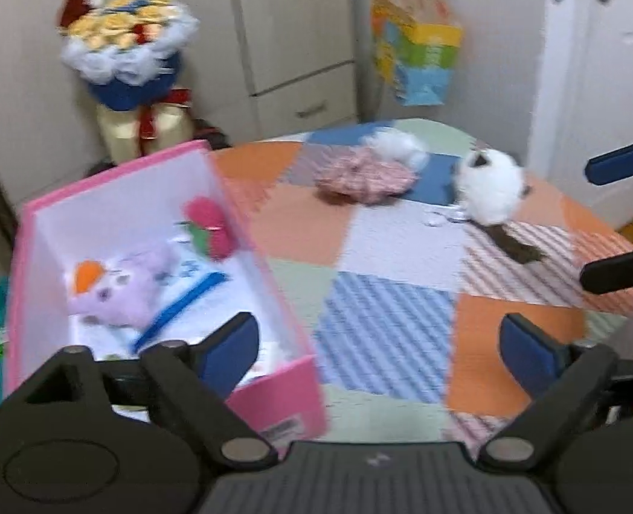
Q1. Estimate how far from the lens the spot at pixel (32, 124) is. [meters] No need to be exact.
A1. Approximately 0.85 m.

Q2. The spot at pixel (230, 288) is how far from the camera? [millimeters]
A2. 429 mm.

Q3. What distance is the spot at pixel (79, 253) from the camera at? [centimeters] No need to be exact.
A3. It's 45 cm away.

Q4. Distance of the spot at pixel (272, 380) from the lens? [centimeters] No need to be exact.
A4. It's 24 cm away.

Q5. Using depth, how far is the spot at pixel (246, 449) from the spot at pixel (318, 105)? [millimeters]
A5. I get 1303 mm.

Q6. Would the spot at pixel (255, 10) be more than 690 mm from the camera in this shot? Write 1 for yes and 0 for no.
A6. 1

